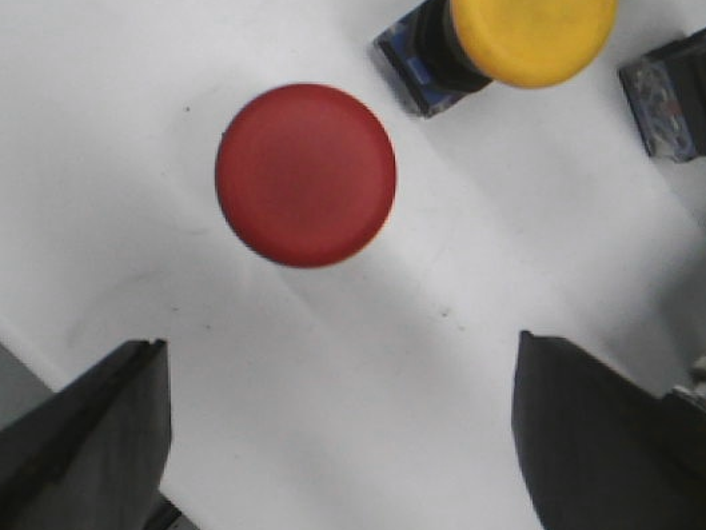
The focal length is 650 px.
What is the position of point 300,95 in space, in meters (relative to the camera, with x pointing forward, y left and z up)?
(0.134, 0.011, 0.035)

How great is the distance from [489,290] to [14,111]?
0.160 meters

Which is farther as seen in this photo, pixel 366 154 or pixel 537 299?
pixel 537 299

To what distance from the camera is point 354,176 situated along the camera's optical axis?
13.6 centimetres

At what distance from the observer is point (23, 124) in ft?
0.625

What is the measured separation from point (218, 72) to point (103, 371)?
0.409ft

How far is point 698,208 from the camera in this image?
0.238 m

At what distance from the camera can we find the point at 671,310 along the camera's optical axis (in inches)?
9.52

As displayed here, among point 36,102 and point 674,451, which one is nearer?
point 674,451

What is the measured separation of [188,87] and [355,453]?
0.131 m

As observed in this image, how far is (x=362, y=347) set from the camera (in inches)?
8.69

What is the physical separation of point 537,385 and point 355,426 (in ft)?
0.383

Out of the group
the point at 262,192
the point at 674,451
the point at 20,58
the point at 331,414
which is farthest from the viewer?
the point at 331,414

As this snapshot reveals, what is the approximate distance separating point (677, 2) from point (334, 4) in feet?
0.396

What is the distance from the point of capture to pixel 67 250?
198mm

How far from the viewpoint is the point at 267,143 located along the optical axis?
133 millimetres

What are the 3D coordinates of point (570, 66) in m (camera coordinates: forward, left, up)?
(0.146, -0.049, 0.044)

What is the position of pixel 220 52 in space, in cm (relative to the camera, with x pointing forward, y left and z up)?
(19.9, 4.1, 6.5)

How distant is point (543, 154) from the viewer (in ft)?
0.735

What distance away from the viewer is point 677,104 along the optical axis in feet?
0.675

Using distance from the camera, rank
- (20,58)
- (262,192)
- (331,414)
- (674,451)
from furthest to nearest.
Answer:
(331,414), (20,58), (262,192), (674,451)

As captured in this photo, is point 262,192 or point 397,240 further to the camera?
point 397,240

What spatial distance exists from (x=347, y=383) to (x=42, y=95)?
13.1 centimetres
